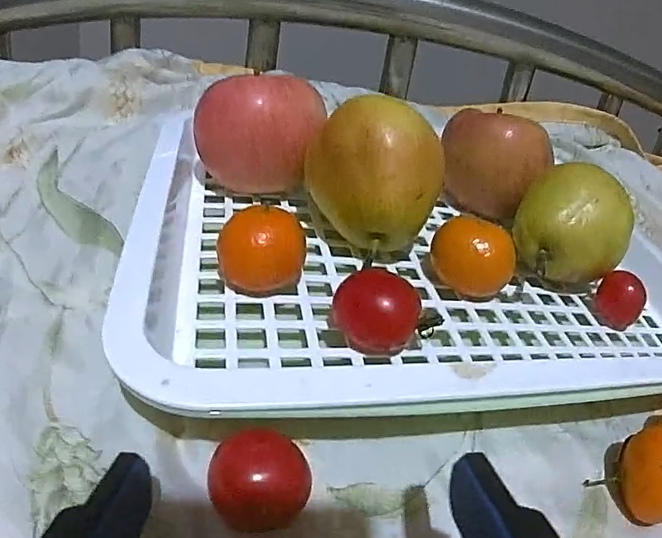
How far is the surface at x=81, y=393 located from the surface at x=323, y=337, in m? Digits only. 0.096
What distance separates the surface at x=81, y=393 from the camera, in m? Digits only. 0.154
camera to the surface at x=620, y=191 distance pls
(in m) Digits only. 0.239
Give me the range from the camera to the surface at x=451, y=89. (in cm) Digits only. 155.1
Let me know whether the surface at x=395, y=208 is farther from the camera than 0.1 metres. Yes
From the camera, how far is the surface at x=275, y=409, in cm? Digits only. 13.1
